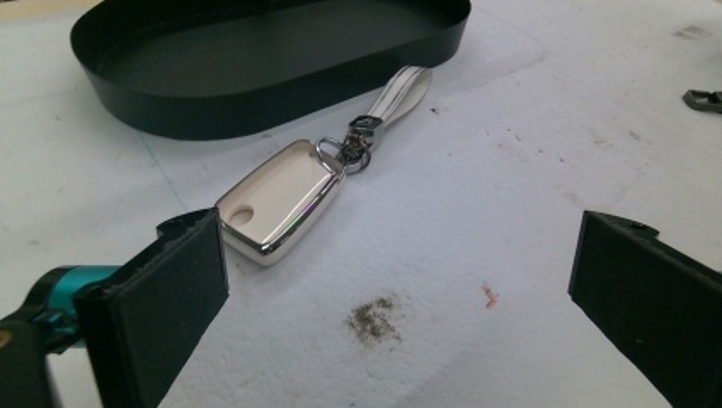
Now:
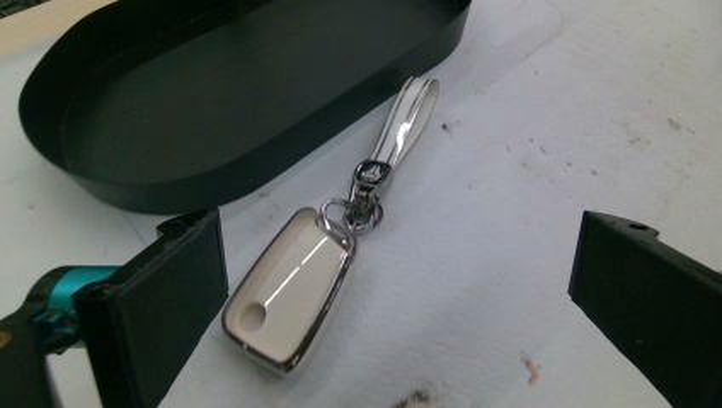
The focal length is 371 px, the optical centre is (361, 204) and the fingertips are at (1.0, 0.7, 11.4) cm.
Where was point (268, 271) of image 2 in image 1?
[260, 183]
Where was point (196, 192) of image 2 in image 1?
[204, 121]
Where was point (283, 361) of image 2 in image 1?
[263, 243]
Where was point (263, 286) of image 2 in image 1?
[254, 194]
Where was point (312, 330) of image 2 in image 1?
[292, 228]
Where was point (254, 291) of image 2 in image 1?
[246, 196]
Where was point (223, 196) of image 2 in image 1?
[229, 130]
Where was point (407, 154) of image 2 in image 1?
[397, 121]
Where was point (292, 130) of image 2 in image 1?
[299, 80]
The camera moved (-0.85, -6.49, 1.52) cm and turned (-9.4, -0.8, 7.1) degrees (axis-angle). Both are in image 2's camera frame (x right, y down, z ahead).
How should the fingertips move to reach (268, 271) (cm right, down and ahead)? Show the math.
Same point in image 1: (260, 183)
Lens distortion: small
Without the rotation = (260, 183) rotated by (9.4, 0.8, -7.1) degrees = (258, 134)
Disparity in y = 134 - 271 = -137 px
Pixels from centre = 134 - 204 = -70 px
Depth = (focal length * move down - pixels from centre * move ahead) / disparity = (371 * (-6.49) - (-70) * 1.52) / (-137) = (-2407.79 - (-106.4)) / (-137) = -2301.39 / (-137) = 16.8 cm
Right of the camera = (x - centre x) * depth / focal length = (268 - 361) * 16.8 / 371 = -4.2 cm
Down from the camera = (y - centre y) * depth / focal length = (271 - 204) * 16.8 / 371 = 3.0 cm
From the fingertips = (right, down, depth) - fingertips = (-4.2, 3.0, 16.8) - (1.0, 0.7, 11.4) = (-5.2, 2.3, 5.4) cm
Between the fingers? no
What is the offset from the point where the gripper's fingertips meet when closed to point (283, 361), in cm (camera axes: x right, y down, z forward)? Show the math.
Same point in image 1: (263, 243)
Lens distortion: small
Without the rotation = (263, 243) rotated by (9.4, 0.8, -7.1) degrees = (271, 193)
Disparity in y = 193 - 361 = -168 px
Pixels from centre = 193 - 204 = -11 px
Depth = (focal length * move down - pixels from centre * move ahead) / disparity = (371 * (-6.49) - (-11) * 1.52) / (-168) = (-2407.79 - (-16.72)) / (-168) = -2391.07 / (-168) = 14.2 cm
Right of the camera = (x - centre x) * depth / focal length = (283 - 361) * 14.2 / 371 = -3.0 cm
Down from the camera = (y - centre y) * depth / focal length = (361 - 204) * 14.2 / 371 = 6.0 cm
From the fingertips = (right, down, depth) - fingertips = (-3.0, 6.0, 14.2) - (1.0, 0.7, 11.4) = (-4.0, 5.3, 2.8) cm
Between the fingers? no
